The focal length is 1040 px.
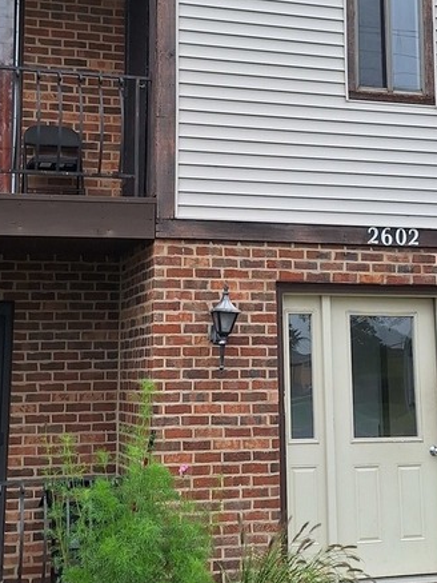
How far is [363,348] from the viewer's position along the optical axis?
8253 mm

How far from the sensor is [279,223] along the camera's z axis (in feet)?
26.0

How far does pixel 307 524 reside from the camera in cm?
788

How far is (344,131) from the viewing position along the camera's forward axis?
8.16 metres

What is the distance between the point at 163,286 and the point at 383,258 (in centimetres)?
180

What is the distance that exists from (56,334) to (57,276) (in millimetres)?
481

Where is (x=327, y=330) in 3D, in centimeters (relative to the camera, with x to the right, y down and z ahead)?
(84, 29, 813)

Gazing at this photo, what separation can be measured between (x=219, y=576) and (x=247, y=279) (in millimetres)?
2090

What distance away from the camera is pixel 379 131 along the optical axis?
8.25 m

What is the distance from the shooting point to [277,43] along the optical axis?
804cm

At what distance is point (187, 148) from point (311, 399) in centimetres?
213

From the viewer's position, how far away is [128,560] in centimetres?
545

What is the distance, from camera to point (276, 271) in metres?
7.88

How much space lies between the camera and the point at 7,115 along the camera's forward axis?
8716mm

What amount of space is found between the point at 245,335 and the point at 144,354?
76cm

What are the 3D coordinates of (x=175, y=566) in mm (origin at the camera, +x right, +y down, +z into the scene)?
(-224, 1424, 5661)

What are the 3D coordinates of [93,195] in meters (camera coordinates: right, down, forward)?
(-1.01, -0.79, 8.46)

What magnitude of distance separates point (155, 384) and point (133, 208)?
127 cm
